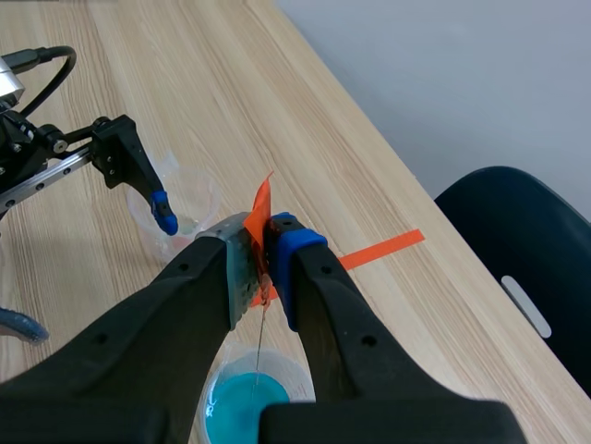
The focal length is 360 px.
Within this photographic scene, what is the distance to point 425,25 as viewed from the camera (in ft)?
2.687

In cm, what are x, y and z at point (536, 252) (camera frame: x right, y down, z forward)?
(36.3, 4.9, 55.0)

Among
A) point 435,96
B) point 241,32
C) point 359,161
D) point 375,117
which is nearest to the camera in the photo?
point 359,161

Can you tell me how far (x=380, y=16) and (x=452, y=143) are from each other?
1.389 ft

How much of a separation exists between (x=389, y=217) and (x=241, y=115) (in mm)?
291

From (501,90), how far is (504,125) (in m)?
0.108

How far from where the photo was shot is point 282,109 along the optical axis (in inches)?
24.65

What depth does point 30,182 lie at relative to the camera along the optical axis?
0.798 ft

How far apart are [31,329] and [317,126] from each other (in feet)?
1.674

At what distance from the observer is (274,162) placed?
0.556 meters

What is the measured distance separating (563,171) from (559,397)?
77.4 cm

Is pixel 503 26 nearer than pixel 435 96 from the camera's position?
Yes

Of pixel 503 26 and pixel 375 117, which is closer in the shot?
pixel 503 26

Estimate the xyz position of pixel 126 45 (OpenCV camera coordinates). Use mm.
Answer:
(-306, -306, 628)

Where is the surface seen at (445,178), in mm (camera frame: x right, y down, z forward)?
(465, -135, 1159)

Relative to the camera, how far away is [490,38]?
31.70 inches

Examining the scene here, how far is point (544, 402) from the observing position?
0.443 metres

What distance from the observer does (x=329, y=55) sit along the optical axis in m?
0.909

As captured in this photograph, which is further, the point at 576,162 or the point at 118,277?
the point at 576,162

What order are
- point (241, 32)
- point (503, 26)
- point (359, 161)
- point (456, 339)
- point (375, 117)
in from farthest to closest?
point (375, 117)
point (503, 26)
point (241, 32)
point (359, 161)
point (456, 339)

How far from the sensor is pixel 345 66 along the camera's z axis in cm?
92.4

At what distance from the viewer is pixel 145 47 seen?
636 millimetres

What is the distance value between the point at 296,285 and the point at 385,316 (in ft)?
1.267
